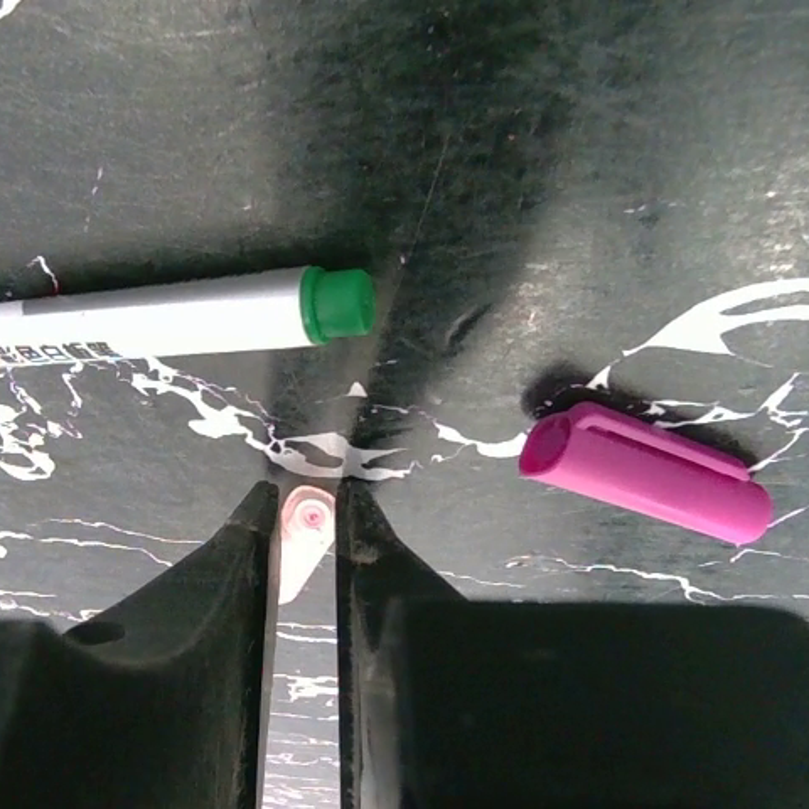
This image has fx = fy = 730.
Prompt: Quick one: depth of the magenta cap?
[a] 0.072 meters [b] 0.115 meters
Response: [b]

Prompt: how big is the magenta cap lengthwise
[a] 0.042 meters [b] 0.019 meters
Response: [a]

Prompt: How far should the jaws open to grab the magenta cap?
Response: 0.014 meters

